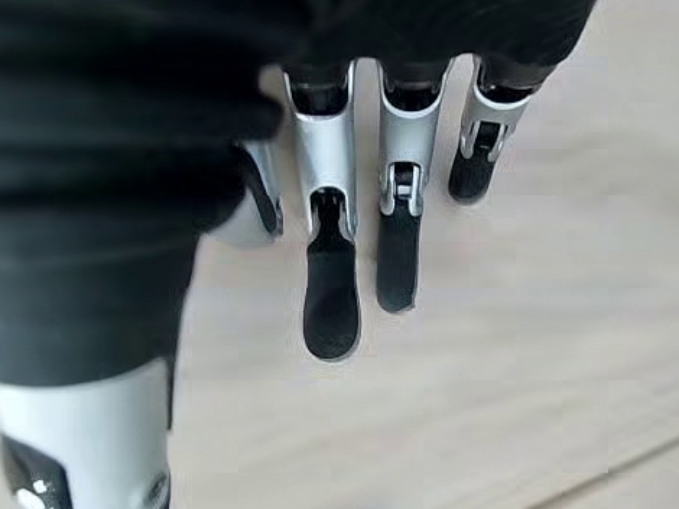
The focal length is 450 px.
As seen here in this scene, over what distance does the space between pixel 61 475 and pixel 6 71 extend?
49mm

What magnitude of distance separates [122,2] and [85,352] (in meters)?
0.035

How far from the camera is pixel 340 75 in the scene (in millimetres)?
115

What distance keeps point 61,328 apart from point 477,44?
6.6cm

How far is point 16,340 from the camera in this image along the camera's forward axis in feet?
0.150

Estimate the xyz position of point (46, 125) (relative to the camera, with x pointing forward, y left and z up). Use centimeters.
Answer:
(3.6, 2.4, 1.1)

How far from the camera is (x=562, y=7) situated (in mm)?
68

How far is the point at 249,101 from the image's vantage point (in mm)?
48

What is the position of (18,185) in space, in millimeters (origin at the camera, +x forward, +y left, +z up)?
(38, 28, 6)

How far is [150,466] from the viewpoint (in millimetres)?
63

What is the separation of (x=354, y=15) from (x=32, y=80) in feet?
0.113

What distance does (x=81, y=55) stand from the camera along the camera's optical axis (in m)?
0.036

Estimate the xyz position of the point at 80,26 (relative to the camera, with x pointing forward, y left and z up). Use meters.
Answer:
(0.035, 0.020, 0.017)

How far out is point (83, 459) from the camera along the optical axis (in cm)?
5.5

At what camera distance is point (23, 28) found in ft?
0.108

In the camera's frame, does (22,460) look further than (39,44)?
Yes

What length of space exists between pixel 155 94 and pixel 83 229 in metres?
0.014

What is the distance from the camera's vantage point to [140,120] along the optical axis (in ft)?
0.132
